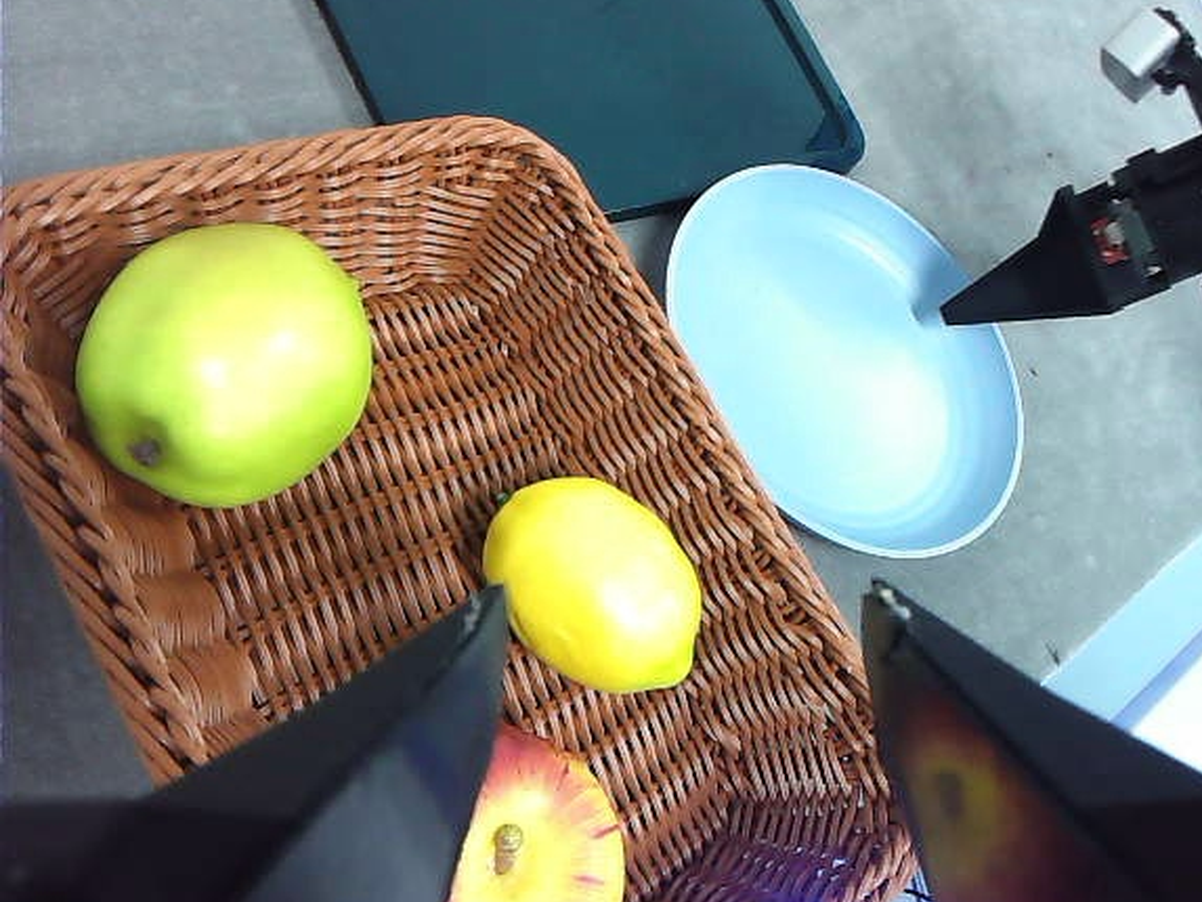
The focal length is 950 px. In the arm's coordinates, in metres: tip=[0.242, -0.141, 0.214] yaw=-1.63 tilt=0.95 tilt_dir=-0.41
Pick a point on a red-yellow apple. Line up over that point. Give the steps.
Red-yellow apple: at (535, 852)
Where the gripper would land: (392, 808)
Error right in the image ~ 0.023 m
Error up in the image ~ -0.018 m
Image right, in the arm's axes = (cos(yaw), sin(yaw)) = (cos(-1.63), sin(-1.63)) = (-0.059, -0.998)
Image up, in the arm's axes = (-sin(yaw), cos(yaw)) = (0.998, -0.059)
Move = error right * image right + error up * image up = 0.023 * (-0.059, -0.998) + (-0.018) * (0.998, -0.059) = (-0.019, -0.022) m
Goal = tip + move = (0.242, -0.141) + (-0.019, -0.022) = (0.223, -0.163) m
Length of the move = sqrt((-0.019)**2 + (-0.022)**2) = 0.029 m
Lined up before the move (within 0.02 m)? 0.029 >= 0.02, so no
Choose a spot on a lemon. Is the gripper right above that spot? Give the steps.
Lemon: at (594, 582)
Where the gripper would land: (392, 808)
Error right in the image ~ 0.038 m
Error up in the image ~ 0.056 m
Image right, in the arm's axes = (cos(yaw), sin(yaw)) = (cos(-1.63), sin(-1.63)) = (-0.059, -0.998)
Image up, in the arm's axes = (-sin(yaw), cos(yaw)) = (0.998, -0.059)
Move = error right * image right + error up * image up = 0.038 * (-0.059, -0.998) + 0.056 * (0.998, -0.059) = (0.054, -0.041) m
Goal = tip + move = (0.242, -0.141) + (0.054, -0.041) = (0.296, -0.182) m
Length of the move = sqrt(0.054**2 + (-0.041)**2) = 0.068 m
Lined up (within 0.02 m)? 0.068 >= 0.02, so no
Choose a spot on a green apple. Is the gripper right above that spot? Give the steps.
Green apple: at (227, 361)
Where the gripper would land: (392, 808)
Error right in the image ~ -0.072 m
Error up in the image ~ 0.093 m
Image right, in the arm's axes = (cos(yaw), sin(yaw)) = (cos(-1.63), sin(-1.63)) = (-0.059, -0.998)
Image up, in the arm's axes = (-sin(yaw), cos(yaw)) = (0.998, -0.059)
Move = error right * image right + error up * image up = -0.072 * (-0.059, -0.998) + 0.093 * (0.998, -0.059) = (0.097, 0.066) m
Goal = tip + move = (0.242, -0.141) + (0.097, 0.066) = (0.339, -0.075) m
Length of the move = sqrt(0.097**2 + 0.066**2) = 0.117 m
Lined up (within 0.02 m)? 0.117 >= 0.02, so no
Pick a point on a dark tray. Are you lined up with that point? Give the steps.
Dark tray: at (575, 45)
Where the gripper would land: (392, 808)
Error right in the image ~ 0.034 m
Error up in the image ~ 0.348 m
Image right, in the arm's axes = (cos(yaw), sin(yaw)) = (cos(-1.63), sin(-1.63)) = (-0.059, -0.998)
Image up, in the arm's axes = (-sin(yaw), cos(yaw)) = (0.998, -0.059)
Move = error right * image right + error up * image up = 0.034 * (-0.059, -0.998) + 0.348 * (0.998, -0.059) = (0.345, -0.054) m
Goal = tip + move = (0.242, -0.141) + (0.345, -0.054) = (0.587, -0.195) m
Length of the move = sqrt(0.345**2 + (-0.054)**2) = 0.349 m
Lined up (within 0.02 m)? 0.349 >= 0.02, so no
